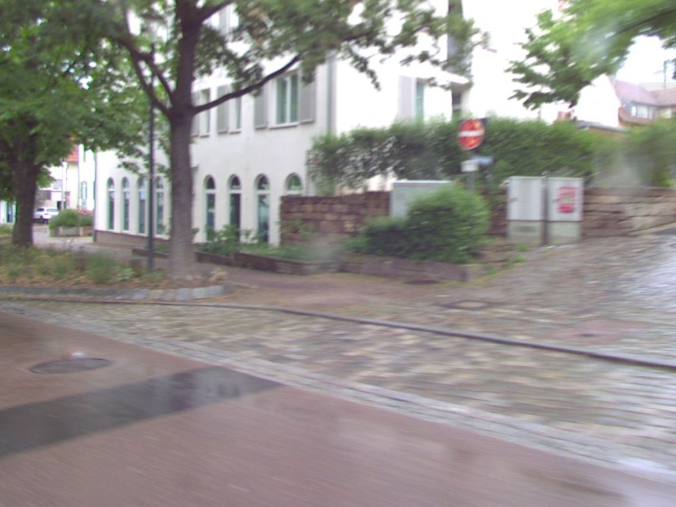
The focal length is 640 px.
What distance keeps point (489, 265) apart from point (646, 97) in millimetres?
55036

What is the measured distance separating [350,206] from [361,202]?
30 cm

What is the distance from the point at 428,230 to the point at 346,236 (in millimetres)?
3491

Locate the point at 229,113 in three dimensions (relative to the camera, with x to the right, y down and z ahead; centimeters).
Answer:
(-365, -467, 2203)

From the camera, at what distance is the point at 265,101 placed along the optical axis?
20132 millimetres

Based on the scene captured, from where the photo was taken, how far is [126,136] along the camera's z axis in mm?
19075

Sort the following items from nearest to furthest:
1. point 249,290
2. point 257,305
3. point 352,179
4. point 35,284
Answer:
1. point 257,305
2. point 249,290
3. point 35,284
4. point 352,179

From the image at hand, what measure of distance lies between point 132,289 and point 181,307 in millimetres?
1594

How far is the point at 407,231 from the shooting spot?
43.4 feet

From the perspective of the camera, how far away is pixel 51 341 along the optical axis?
1467 cm

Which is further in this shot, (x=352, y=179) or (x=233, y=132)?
(x=233, y=132)

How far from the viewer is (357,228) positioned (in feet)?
52.0

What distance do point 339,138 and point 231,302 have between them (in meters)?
7.59

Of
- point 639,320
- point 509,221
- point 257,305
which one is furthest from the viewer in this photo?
point 509,221

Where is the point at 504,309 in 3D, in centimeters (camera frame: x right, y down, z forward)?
(230, 75, 875)

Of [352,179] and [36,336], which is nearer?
[36,336]

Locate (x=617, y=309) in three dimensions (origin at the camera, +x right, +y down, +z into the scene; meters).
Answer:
(3.84, 0.74, 8.58)

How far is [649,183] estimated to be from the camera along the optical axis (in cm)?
1667

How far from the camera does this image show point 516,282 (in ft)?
38.3

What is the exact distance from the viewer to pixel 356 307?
9.77m

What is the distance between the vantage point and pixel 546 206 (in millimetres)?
14493

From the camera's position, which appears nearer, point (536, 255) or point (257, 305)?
point (257, 305)

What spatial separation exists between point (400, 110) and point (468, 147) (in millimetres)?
4821
